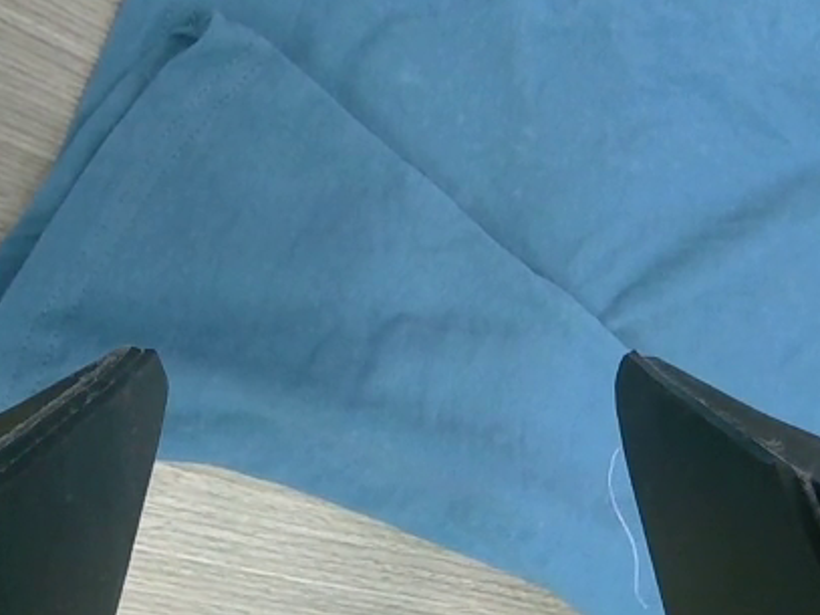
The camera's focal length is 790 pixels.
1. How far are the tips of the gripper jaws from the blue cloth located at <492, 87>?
0.153 metres
